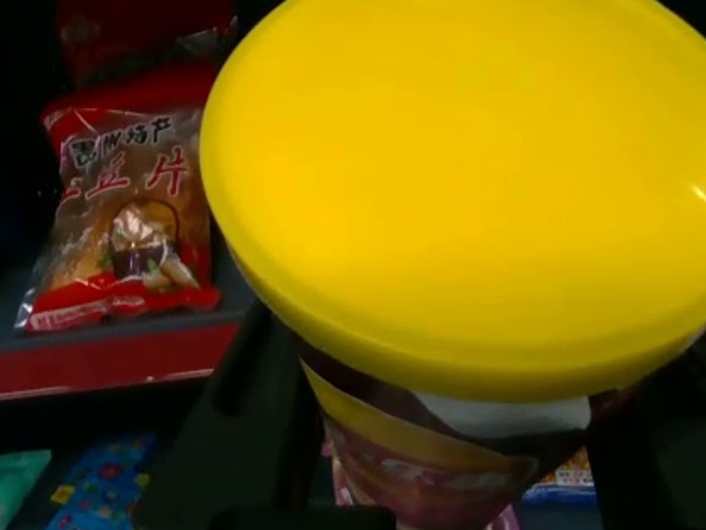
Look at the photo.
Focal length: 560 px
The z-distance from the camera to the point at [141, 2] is 58.3 centimeters.
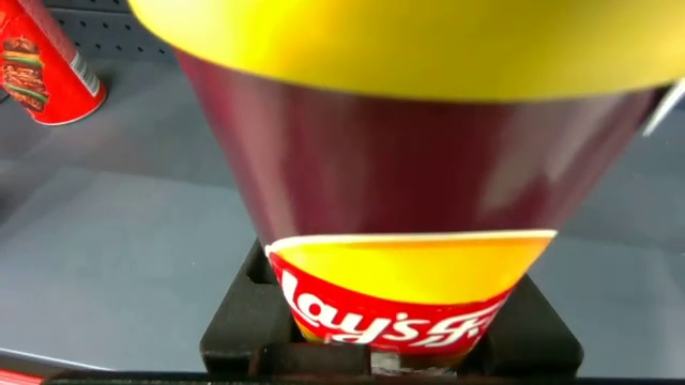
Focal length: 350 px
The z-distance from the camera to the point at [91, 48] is 37.7 centimeters.
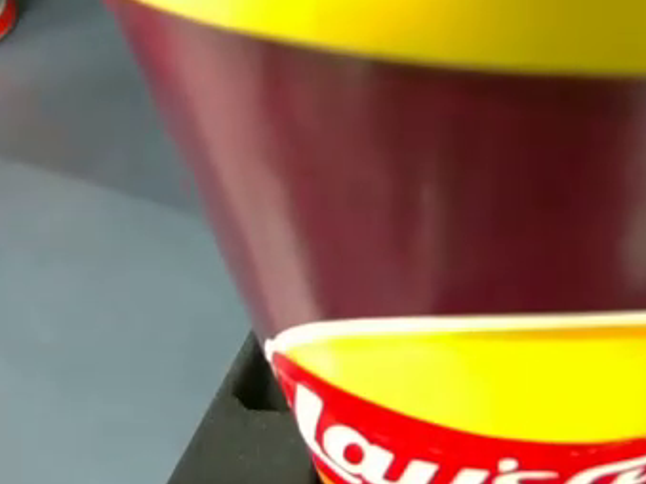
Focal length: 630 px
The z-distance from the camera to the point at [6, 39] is 37.4 centimeters.
